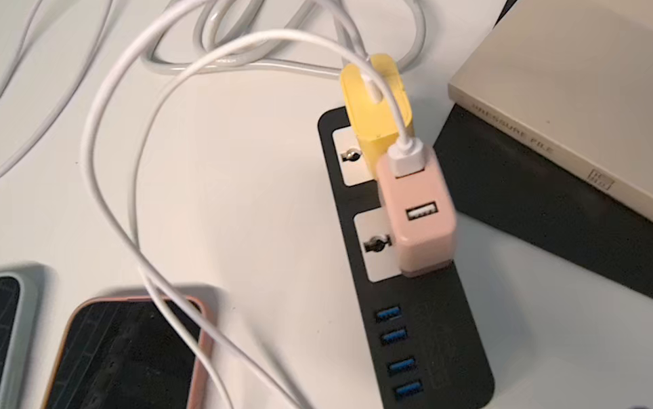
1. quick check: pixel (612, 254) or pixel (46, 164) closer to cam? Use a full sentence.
When pixel (612, 254) and pixel (46, 164) are compared by distance to the camera, the closer is pixel (612, 254).
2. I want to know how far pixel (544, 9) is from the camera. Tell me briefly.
The distance between the lens and pixel (544, 9) is 28.0 centimetres.
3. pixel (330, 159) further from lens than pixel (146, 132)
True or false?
false
